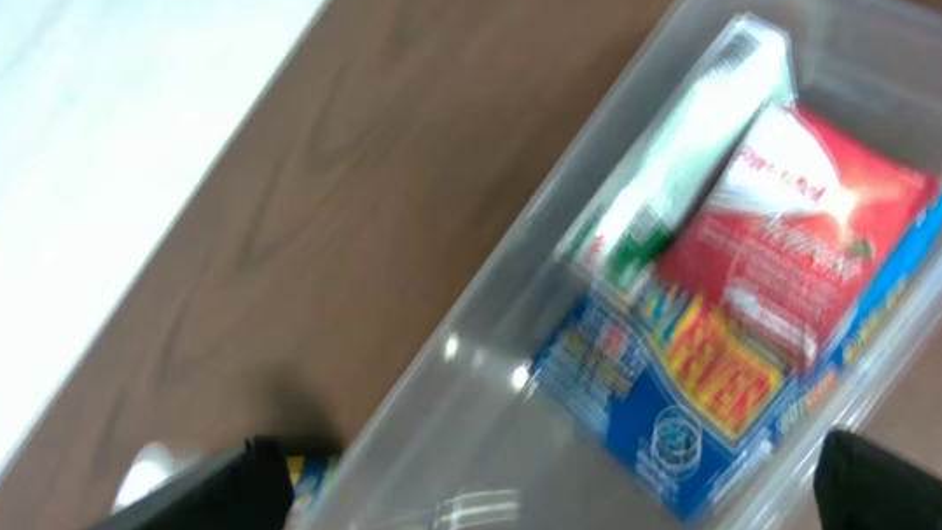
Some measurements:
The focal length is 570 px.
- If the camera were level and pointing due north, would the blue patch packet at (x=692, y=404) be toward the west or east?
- east
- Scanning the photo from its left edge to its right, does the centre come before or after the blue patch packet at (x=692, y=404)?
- before
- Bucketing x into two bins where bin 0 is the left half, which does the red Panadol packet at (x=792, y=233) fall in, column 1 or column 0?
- column 1
